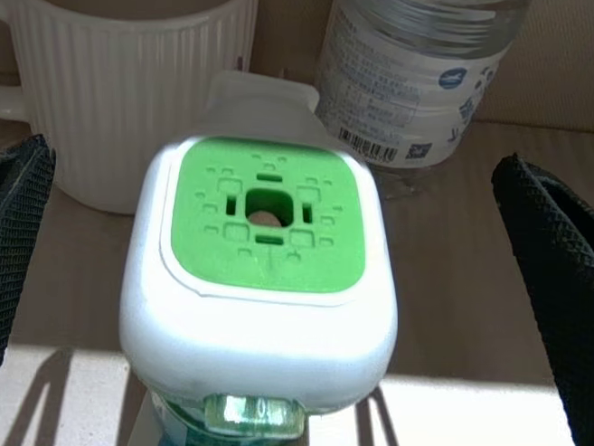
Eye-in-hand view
**Question:** How much more distant from the viewpoint is the mug @ (125,39) than point (202,253)?
**Answer:** About 0.080 metres

**Question:** Less than 0.29 metres from the camera: is that where point (535,405) is? Yes or no?
**Answer:** Yes

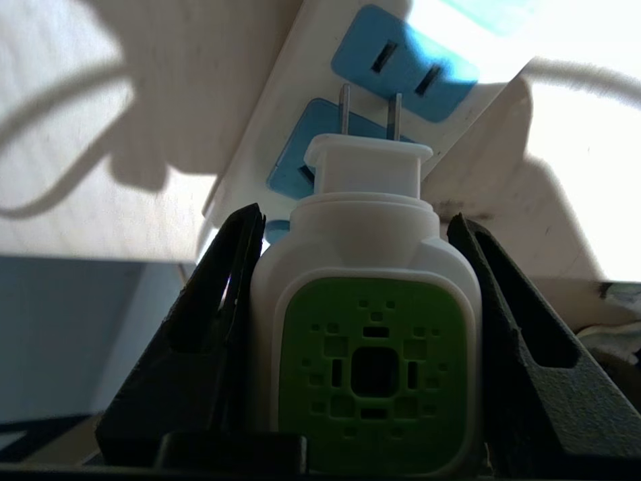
**Question:** Less than 0.2 metres from the camera: is that where point (580,384) is? Yes or no?
**Answer:** Yes

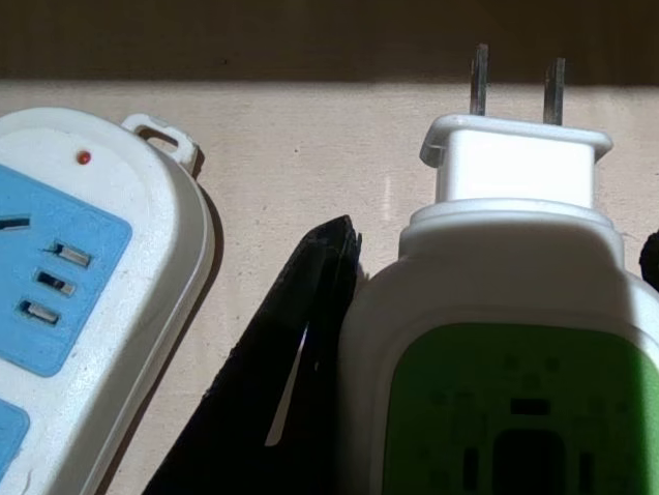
**Question:** Less than 0.3 metres from the camera: is that where point (169,129) is? Yes or no?
**Answer:** Yes

